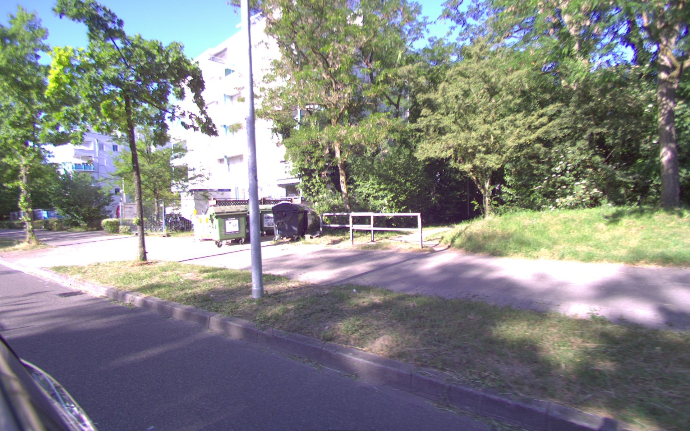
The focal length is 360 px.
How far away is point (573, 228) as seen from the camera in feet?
29.7

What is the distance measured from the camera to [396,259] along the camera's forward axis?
856 centimetres

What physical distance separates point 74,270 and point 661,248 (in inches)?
533

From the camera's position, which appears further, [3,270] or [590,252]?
[3,270]

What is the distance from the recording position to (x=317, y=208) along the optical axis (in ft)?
54.7

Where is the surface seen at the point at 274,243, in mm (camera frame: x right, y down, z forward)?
(-2400, 1036, 13238)

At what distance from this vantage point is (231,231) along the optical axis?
516 inches

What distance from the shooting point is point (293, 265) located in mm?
8521

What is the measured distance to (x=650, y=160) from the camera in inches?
526

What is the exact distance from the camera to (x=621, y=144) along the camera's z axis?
40.5ft

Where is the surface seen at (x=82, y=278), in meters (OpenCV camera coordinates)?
(-5.84, 1.41, 8.13)

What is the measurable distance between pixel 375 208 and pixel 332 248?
5.10m

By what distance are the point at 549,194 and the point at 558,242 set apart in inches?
269

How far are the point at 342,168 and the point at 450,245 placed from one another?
22.7ft

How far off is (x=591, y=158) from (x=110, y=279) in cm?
1557

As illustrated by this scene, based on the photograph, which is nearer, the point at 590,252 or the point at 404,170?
the point at 590,252

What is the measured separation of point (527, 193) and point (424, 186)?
4.85 meters

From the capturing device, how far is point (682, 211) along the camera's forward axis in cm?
932

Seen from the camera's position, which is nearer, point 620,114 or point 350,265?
point 350,265

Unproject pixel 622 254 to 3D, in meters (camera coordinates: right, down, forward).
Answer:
(5.63, 0.77, 7.14)

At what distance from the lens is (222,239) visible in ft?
42.5

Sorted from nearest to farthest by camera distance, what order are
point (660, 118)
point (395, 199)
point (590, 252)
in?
point (590, 252)
point (660, 118)
point (395, 199)

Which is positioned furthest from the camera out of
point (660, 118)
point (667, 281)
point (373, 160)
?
point (373, 160)
